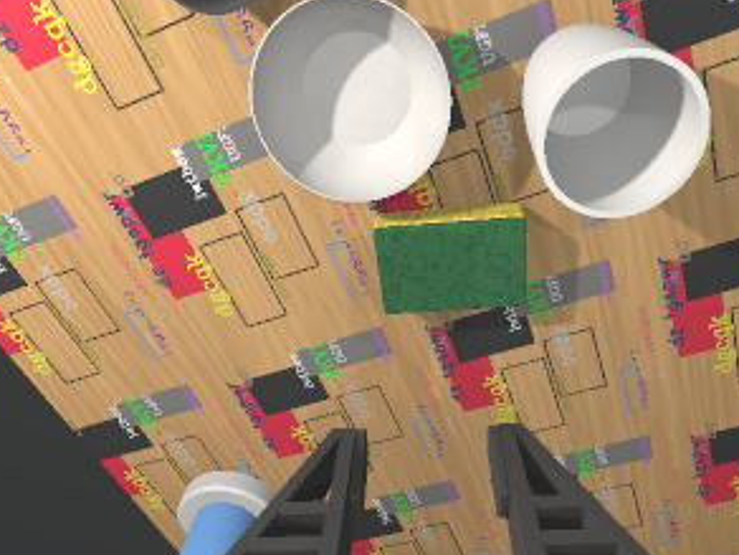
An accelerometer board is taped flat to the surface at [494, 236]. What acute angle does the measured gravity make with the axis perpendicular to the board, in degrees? approximately 1 degree
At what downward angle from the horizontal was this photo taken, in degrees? approximately 61 degrees
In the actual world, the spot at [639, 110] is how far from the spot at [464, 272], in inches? approximately 5 inches
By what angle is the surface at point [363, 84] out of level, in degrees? approximately 0 degrees
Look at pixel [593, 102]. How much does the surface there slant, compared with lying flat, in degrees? approximately 0 degrees
